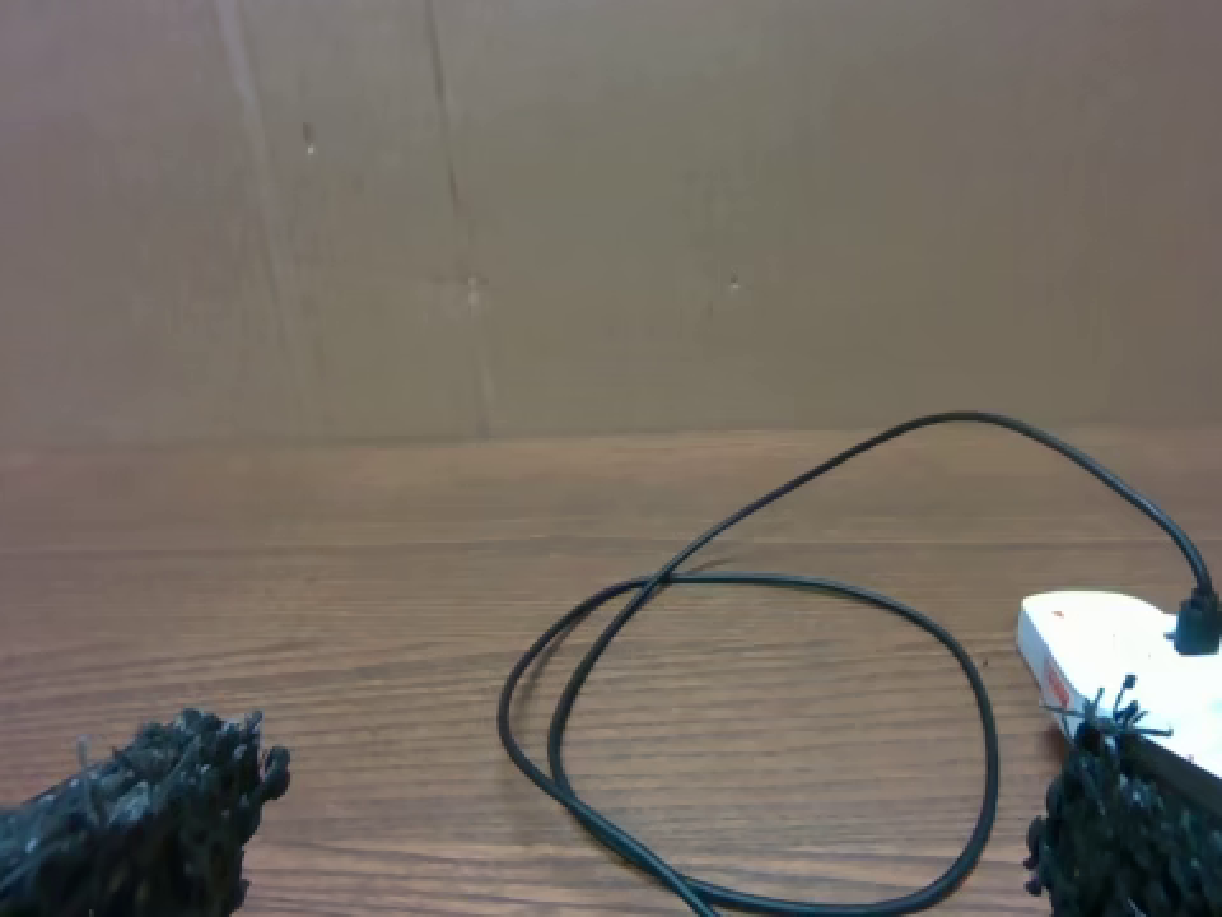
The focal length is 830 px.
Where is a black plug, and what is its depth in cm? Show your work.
Location: (1200, 620)
Edges: (1196, 652), (1205, 589)
Size in pixels = √((1205 - 1196)² + (652 - 589)²) = 64 px
Actual size ≈ 2.3 cm
Depth = focal length · actual size / size in pixels = 830 · 2.3 / 64 = 29.8 cm
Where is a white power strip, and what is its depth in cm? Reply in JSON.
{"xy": [1093, 635], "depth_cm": 31.4}
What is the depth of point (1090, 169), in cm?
54.8
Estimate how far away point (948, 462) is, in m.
0.57
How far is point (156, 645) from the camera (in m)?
0.43
